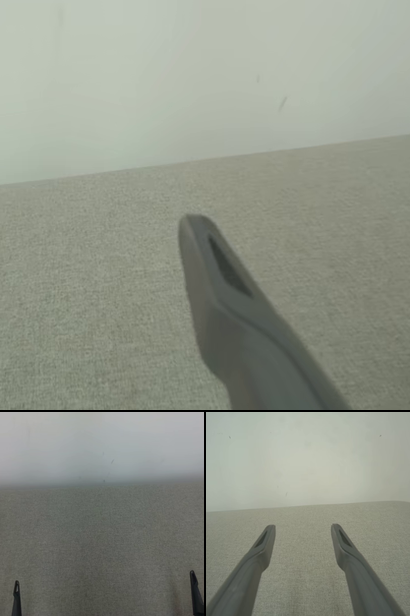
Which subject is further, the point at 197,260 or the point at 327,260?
the point at 327,260

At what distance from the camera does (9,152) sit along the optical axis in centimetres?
60.3

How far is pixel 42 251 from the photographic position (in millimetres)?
338

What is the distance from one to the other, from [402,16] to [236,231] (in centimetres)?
45.1

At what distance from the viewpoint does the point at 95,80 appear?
59.9 cm

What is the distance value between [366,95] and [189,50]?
0.244m

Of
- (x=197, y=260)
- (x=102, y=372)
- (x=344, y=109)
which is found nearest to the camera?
(x=197, y=260)

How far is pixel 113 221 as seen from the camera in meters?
0.378

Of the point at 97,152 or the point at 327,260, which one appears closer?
the point at 327,260

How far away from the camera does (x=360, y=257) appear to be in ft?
1.106

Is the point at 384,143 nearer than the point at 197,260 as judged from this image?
No

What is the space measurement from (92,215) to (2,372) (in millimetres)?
165

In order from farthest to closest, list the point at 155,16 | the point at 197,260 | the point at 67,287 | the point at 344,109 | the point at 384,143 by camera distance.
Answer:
the point at 344,109 > the point at 155,16 > the point at 384,143 > the point at 67,287 > the point at 197,260

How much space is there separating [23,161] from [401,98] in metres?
0.499

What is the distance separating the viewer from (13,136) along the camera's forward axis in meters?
0.596

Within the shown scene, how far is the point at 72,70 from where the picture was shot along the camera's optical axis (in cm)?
58.6

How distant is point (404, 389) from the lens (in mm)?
254

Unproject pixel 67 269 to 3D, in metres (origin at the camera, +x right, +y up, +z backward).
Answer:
(-0.091, -0.044, -0.320)

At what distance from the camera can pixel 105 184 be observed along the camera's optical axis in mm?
437

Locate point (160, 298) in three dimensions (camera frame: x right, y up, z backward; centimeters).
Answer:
(-2.6, -5.6, -29.7)

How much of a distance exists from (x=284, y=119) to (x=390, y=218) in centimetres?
33.2

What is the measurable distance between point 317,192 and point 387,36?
35.7cm

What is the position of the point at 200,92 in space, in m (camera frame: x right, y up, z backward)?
(-0.007, 0.142, -0.642)
